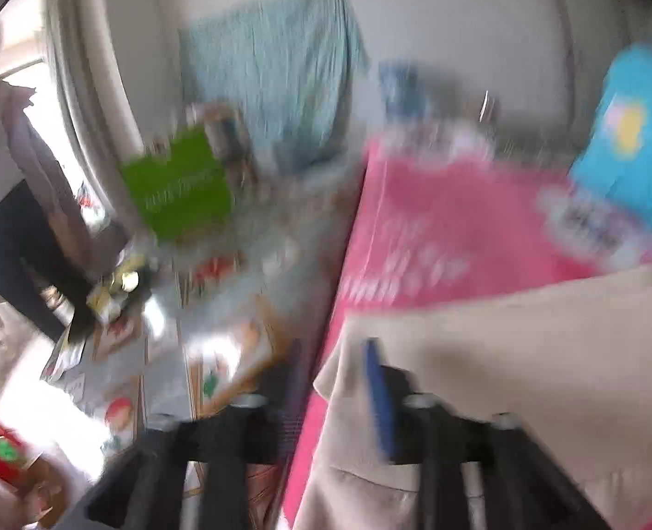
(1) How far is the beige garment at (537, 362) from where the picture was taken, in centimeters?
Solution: It's about 13.1 centimeters away.
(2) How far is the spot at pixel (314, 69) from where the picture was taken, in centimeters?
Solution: It's about 161.4 centimeters away.
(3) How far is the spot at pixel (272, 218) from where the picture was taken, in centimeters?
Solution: It's about 51.7 centimeters away.
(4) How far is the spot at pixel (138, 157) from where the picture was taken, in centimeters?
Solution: It's about 51.2 centimeters away.
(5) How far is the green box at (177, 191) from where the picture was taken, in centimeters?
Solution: It's about 58.7 centimeters away.
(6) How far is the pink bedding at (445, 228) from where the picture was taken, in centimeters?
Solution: It's about 34.1 centimeters away.
